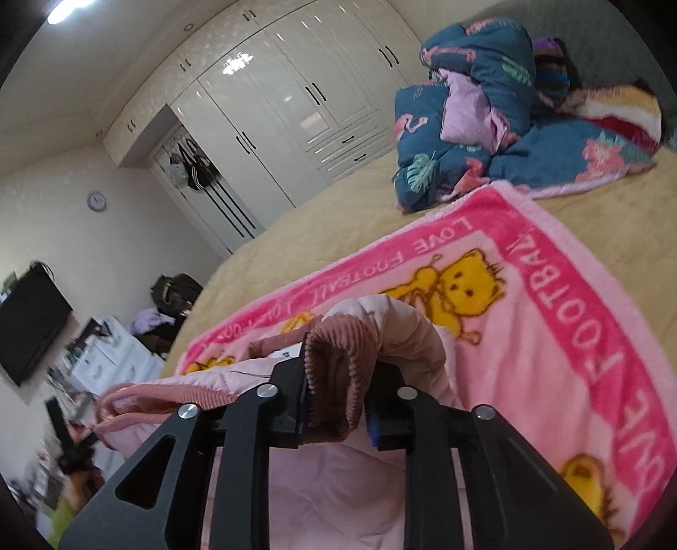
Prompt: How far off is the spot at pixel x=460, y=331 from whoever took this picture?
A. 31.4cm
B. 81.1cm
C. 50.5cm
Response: A

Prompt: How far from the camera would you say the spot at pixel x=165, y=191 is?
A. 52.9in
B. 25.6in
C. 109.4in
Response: C

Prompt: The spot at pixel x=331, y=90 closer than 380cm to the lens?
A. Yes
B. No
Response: A

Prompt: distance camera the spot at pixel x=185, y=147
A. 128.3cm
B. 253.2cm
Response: B

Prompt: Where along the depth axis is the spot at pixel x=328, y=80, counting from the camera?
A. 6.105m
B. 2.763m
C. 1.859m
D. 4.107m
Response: C

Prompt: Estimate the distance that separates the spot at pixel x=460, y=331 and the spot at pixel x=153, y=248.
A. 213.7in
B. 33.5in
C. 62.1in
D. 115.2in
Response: D

